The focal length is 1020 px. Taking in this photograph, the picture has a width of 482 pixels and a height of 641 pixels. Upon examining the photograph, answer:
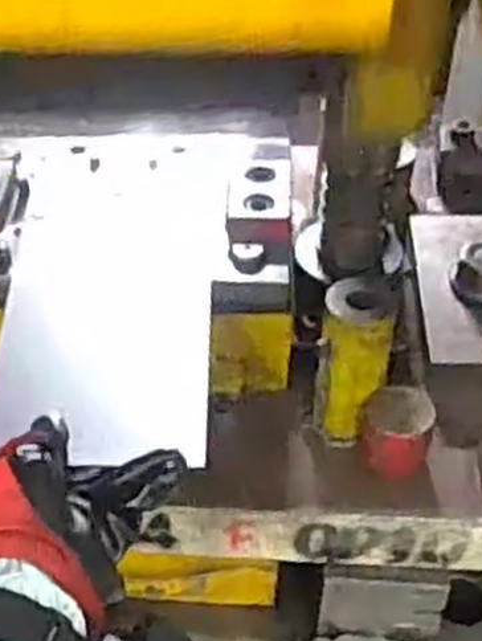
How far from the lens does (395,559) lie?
61.8 cm

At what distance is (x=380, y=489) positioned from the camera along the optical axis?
0.610m

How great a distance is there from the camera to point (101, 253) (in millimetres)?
637

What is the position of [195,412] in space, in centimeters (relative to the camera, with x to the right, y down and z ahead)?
(-2.4, 4.9, 53.8)

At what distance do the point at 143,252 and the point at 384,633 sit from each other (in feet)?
0.947

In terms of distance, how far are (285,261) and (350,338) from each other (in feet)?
0.228

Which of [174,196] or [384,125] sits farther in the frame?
[174,196]

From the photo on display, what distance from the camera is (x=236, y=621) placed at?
0.669 metres

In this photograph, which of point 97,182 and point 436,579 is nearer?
point 436,579

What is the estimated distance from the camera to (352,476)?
61.7 centimetres

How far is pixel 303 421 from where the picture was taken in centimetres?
63.8

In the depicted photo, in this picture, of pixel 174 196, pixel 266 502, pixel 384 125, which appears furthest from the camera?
pixel 174 196

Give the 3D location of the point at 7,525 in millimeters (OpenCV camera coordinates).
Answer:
(-98, 86, 416)

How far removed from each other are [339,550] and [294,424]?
8.2cm

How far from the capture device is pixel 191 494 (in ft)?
1.969

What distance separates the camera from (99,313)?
596 mm

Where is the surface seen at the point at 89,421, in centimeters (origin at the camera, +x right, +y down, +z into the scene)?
(-8.0, 5.4, 53.1)

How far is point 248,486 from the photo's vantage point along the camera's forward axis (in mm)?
605

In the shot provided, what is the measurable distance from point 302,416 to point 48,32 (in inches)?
16.03

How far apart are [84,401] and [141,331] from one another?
0.062m

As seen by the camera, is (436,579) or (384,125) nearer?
(384,125)

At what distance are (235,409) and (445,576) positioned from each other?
165 millimetres

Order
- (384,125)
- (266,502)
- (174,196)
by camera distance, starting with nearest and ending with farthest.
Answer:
(384,125) → (266,502) → (174,196)
